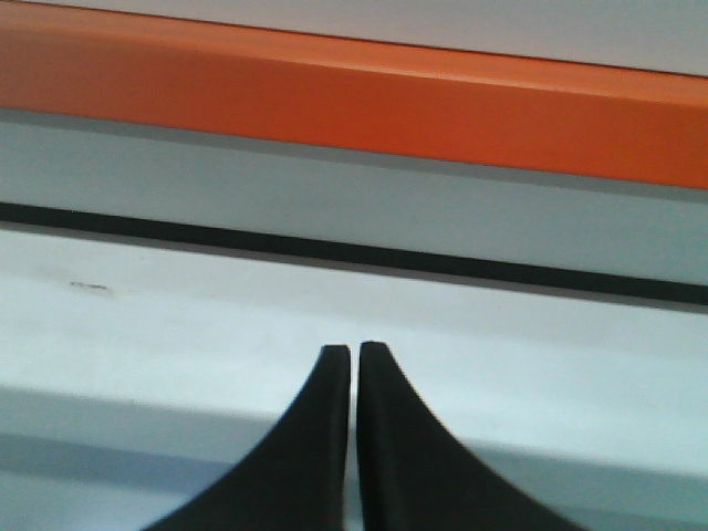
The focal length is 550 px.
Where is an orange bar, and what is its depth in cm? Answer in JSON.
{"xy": [202, 76], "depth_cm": 14.0}
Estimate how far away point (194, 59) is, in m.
0.139
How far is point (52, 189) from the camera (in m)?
0.185
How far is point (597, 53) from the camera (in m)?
0.151
